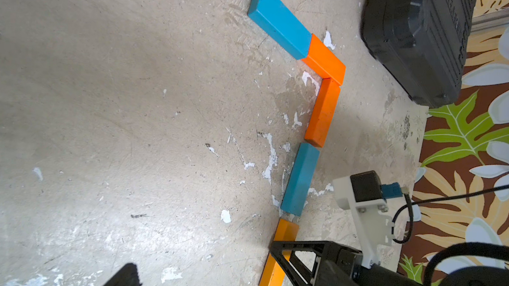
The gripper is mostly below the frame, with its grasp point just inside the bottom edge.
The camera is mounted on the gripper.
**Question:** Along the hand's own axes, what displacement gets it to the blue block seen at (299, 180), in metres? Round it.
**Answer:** 0.09 right; 0.07 down; 0.18 forward

